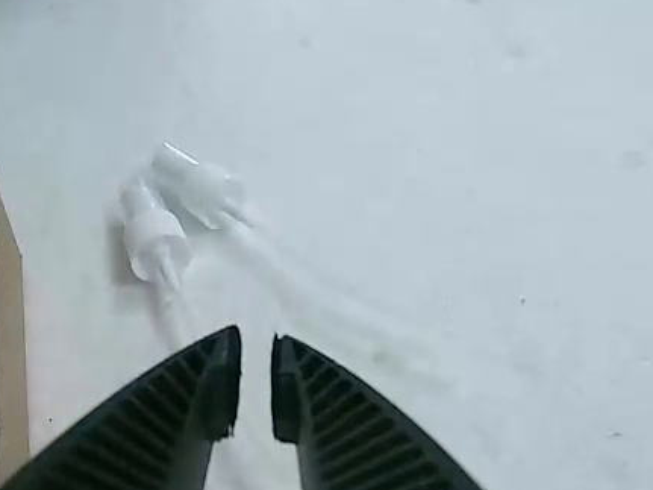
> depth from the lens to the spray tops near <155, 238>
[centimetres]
27.2
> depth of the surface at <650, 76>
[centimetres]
40.0
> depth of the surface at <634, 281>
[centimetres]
30.1
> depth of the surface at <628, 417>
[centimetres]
25.9
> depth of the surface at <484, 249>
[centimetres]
30.7
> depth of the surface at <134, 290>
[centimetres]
28.1
